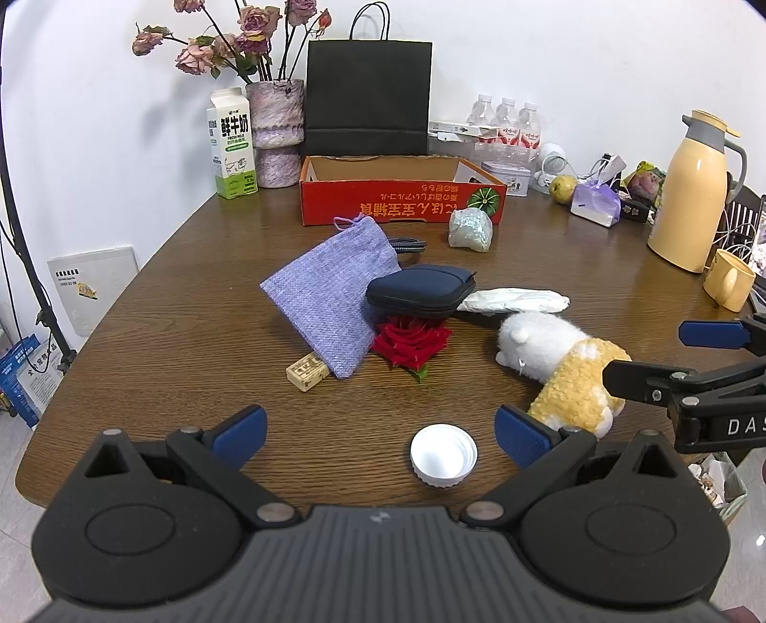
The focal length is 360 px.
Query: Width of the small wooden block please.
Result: about 2.9 centimeters
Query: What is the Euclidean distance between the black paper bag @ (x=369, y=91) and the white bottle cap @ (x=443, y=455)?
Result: about 68.1 centimeters
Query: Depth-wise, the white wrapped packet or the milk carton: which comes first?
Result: the white wrapped packet
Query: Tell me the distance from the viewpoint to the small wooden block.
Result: about 26.2 centimeters
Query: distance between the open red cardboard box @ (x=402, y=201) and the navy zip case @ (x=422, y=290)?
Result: about 30.3 centimeters
